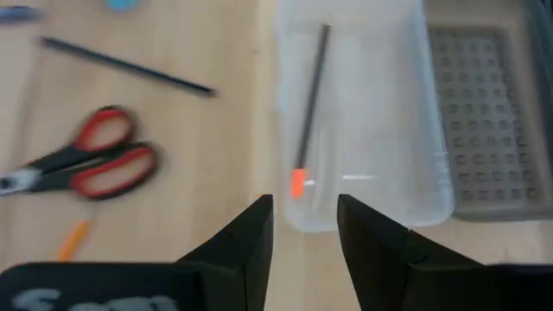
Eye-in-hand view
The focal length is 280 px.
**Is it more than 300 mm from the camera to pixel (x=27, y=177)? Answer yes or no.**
no

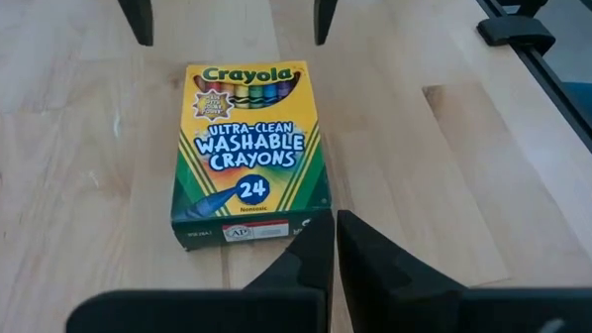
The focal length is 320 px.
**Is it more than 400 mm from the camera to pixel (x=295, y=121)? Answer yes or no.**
no

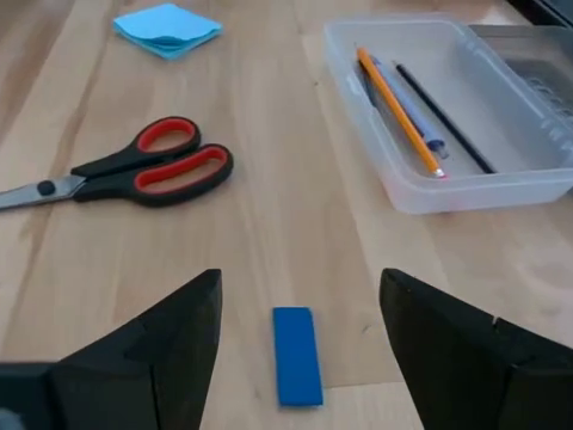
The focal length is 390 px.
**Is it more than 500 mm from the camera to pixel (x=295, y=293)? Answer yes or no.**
no

